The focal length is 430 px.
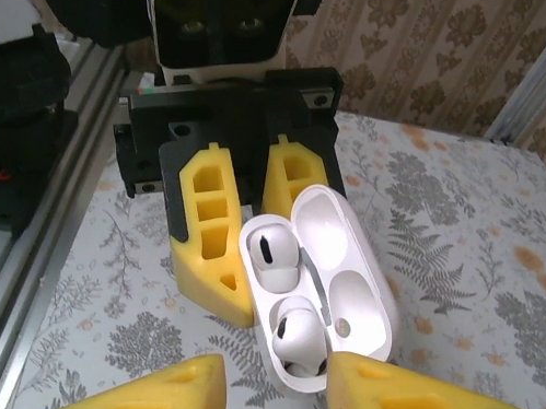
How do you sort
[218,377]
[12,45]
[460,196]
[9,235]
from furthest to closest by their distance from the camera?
[460,196] > [9,235] > [12,45] > [218,377]

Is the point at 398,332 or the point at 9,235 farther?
the point at 9,235

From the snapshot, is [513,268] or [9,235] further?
[513,268]

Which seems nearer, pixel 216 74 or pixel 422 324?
pixel 216 74

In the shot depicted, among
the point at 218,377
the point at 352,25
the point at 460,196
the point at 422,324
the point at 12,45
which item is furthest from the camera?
the point at 352,25

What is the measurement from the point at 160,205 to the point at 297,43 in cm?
40.3

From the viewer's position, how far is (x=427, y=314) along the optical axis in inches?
17.78

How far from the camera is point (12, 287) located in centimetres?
37.0

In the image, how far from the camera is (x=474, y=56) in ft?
2.45

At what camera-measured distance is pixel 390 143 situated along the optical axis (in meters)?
0.68

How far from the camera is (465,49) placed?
0.74 metres

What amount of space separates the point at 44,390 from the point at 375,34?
26.69 inches

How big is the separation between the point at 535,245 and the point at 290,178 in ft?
1.80

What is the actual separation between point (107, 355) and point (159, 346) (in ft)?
0.14

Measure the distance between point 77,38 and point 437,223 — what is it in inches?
24.31

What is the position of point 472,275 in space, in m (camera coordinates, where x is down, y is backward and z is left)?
(0.085, -0.511, -0.240)

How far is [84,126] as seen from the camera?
0.54m

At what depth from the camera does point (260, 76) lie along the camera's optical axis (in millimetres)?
186

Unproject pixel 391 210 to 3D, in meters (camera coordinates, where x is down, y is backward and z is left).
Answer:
(0.008, -0.563, -0.156)

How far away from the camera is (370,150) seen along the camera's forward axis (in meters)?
0.66

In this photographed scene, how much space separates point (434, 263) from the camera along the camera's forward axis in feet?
1.67

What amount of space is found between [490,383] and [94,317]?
1.231 ft

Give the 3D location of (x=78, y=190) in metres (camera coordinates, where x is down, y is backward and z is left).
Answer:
(-0.015, -0.468, 0.214)
